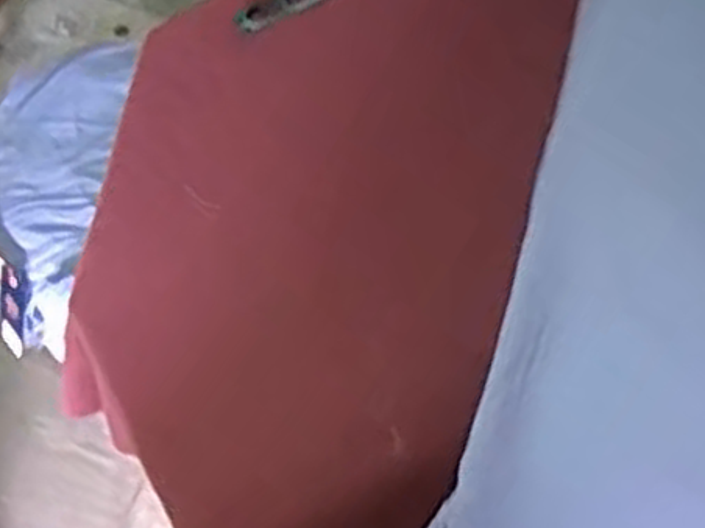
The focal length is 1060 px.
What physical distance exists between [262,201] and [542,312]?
1.064 feet

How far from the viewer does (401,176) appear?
0.728 metres

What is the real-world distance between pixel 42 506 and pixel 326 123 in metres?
0.939

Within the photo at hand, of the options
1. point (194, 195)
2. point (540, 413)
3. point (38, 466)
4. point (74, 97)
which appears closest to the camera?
point (540, 413)

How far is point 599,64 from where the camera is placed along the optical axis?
1.209ft

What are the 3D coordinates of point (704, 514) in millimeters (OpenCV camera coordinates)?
(135, 96, 414)

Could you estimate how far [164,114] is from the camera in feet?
2.430

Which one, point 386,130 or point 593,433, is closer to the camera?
point 593,433

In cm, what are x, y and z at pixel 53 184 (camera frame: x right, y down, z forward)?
(-29.8, -8.0, 105.7)

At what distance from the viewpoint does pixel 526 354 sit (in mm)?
445

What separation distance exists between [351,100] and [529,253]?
0.356 m

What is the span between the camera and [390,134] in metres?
0.740

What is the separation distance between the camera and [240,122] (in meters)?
0.746

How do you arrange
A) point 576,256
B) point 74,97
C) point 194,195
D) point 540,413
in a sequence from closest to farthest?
point 576,256 → point 540,413 → point 194,195 → point 74,97

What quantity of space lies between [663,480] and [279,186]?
375mm

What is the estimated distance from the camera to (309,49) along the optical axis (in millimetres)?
770

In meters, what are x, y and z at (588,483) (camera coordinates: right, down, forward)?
(0.099, 0.092, 0.449)

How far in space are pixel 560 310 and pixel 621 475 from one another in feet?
0.244

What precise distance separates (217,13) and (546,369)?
1.472ft

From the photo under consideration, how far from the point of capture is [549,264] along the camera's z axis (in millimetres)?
415

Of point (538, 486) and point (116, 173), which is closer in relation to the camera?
point (538, 486)

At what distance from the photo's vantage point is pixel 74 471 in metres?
1.494

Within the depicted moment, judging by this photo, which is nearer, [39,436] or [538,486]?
[538,486]
